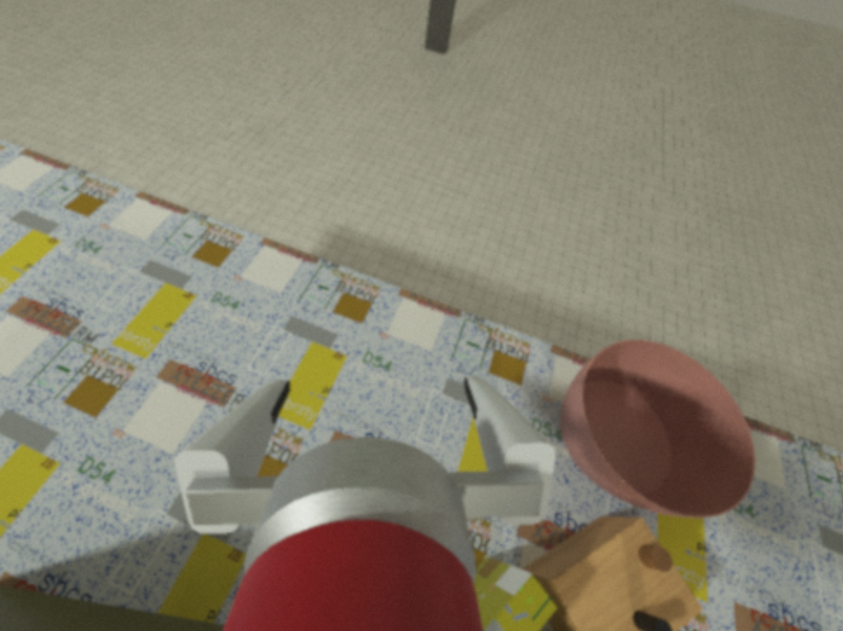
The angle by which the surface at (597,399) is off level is 0°.
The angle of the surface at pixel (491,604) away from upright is 0°.
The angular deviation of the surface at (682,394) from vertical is 12°.
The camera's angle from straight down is 28°.
